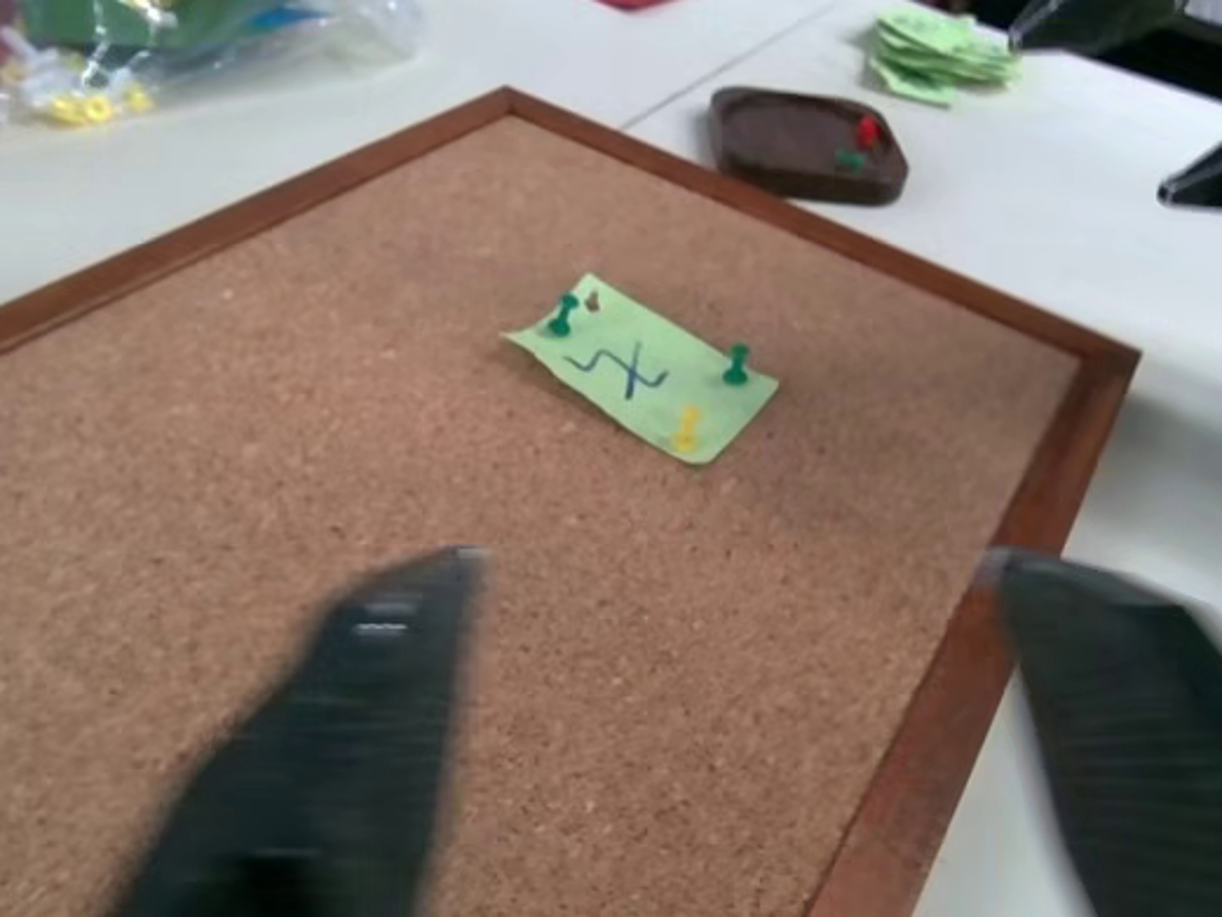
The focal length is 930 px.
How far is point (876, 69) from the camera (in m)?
0.530
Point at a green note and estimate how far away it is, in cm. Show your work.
Pixel: (639, 367)
Edges: (547, 317), (742, 429)
Apparent span = sqrt((742 - 547)^2 + (429 - 317)^2) = 225 px
Real span ≈ 7.3 cm
Distance = focal length * real span / apparent span = 930 * 7.3 / 225 = 30.2 cm
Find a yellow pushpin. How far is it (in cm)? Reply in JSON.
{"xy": [686, 442], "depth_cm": 27.3}
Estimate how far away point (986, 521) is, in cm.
26.8
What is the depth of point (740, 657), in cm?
22.4
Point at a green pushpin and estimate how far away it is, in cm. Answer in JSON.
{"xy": [732, 376], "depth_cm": 29.4}
